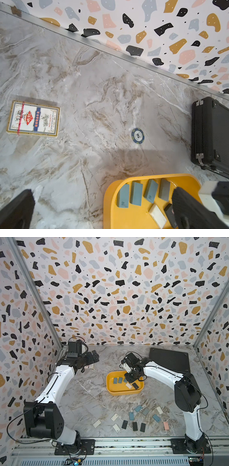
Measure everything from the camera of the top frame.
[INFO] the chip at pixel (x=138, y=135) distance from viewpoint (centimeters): 37.8
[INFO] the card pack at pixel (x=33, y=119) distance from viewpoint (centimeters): 25.7
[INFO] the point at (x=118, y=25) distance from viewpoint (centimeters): 38.4
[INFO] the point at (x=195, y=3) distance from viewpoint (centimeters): 33.8
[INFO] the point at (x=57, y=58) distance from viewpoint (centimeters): 33.2
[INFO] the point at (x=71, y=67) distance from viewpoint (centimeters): 34.4
